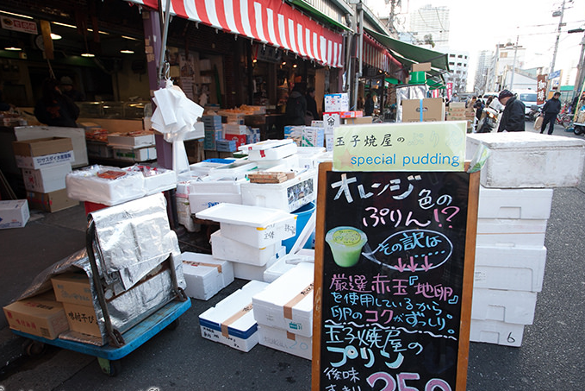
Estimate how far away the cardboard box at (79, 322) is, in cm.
274.4
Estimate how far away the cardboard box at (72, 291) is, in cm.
271.5
